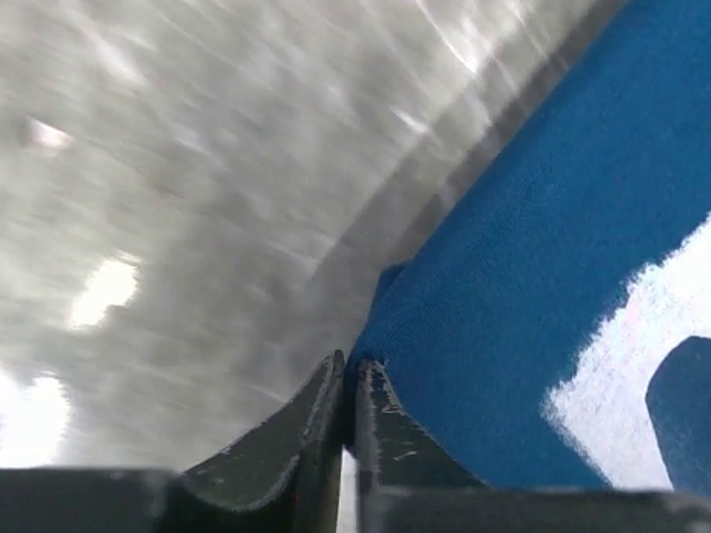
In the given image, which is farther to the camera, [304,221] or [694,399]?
[694,399]

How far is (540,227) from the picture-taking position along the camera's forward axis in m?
0.178

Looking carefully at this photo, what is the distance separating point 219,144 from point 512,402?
112mm

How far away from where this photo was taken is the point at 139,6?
0.525 feet

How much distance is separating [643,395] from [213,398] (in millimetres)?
135

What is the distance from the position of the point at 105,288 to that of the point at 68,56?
59mm

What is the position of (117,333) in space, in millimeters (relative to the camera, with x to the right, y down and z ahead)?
(-63, 18, 162)

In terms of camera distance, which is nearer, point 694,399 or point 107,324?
point 107,324

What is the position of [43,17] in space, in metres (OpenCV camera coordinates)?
(-0.077, -0.061, 0.155)

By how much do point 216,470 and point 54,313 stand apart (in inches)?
3.93

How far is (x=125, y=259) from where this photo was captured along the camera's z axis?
0.162 m

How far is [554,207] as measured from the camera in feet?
0.588

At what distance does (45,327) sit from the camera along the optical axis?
0.516 feet

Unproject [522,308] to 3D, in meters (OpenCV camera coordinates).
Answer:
(0.049, 0.013, 0.176)

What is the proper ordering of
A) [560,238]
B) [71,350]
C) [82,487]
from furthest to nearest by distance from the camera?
[560,238], [71,350], [82,487]

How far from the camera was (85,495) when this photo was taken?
3.3cm

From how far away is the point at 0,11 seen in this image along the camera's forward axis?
0.499ft

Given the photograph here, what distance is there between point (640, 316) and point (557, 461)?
0.053m

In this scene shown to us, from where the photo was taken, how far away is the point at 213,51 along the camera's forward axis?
165mm

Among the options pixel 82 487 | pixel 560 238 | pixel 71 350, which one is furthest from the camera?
pixel 560 238

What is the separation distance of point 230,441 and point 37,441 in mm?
50

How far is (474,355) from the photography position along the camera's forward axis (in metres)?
0.171

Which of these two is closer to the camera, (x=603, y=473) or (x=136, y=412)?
(x=136, y=412)
